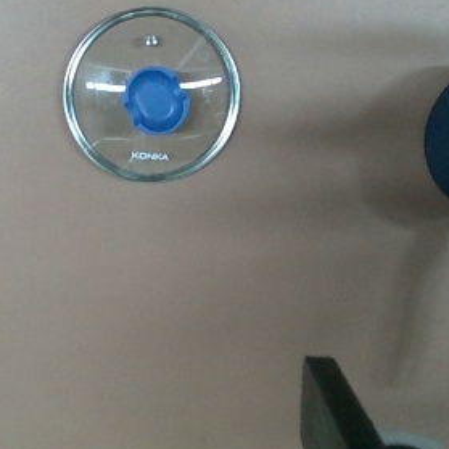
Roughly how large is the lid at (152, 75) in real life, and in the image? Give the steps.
Actual size ≈ 17.0 cm
Edge pixels: (152, 8), (152, 181)
Apparent size = 181 - 8 = 173 px
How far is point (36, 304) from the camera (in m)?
0.644
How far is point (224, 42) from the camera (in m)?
0.618
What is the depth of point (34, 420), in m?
0.663
